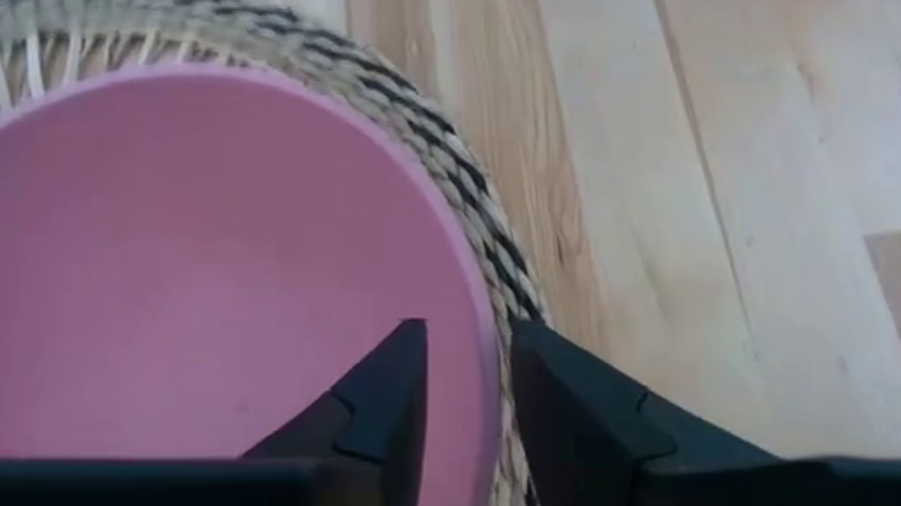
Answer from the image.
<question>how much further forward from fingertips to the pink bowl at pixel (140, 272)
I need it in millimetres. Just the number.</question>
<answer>61</answer>
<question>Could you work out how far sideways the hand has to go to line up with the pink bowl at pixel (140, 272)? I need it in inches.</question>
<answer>left: 3.7</answer>
